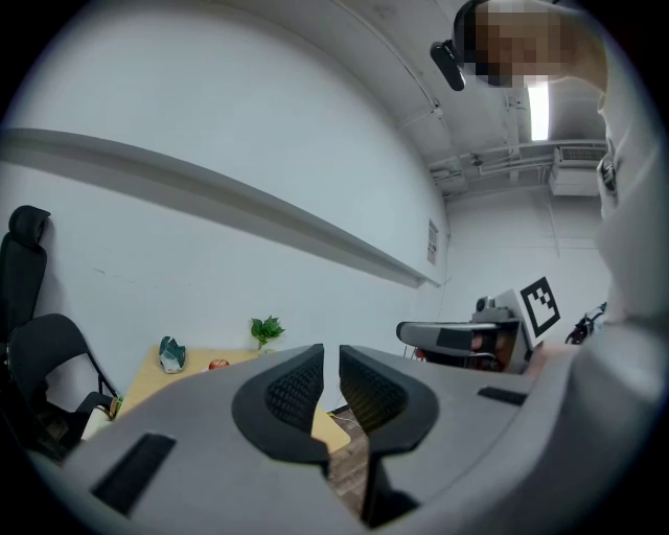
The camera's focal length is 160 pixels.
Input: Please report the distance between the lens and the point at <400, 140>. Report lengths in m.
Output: around 1.494 m
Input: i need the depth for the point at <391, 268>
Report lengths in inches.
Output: around 61.4 in
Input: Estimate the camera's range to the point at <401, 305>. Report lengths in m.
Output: around 1.738 m
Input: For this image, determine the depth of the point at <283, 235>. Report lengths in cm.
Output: around 85.2 cm
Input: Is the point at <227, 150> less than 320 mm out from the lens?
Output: no
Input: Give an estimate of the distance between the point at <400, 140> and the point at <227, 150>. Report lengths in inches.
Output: around 74.5 in
